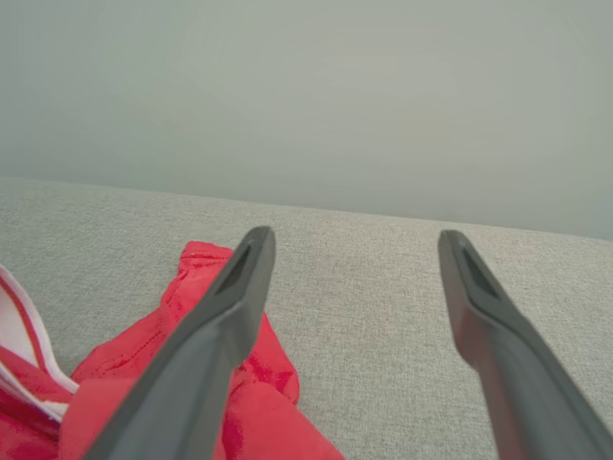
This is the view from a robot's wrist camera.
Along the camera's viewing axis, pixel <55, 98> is 0.635 metres out.
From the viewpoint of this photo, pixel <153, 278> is 0.303 metres away.
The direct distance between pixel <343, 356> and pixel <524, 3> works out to 0.425 metres.
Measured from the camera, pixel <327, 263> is 0.329 metres away.
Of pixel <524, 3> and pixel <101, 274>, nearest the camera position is pixel <101, 274>.
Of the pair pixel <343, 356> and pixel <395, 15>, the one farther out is pixel <395, 15>.
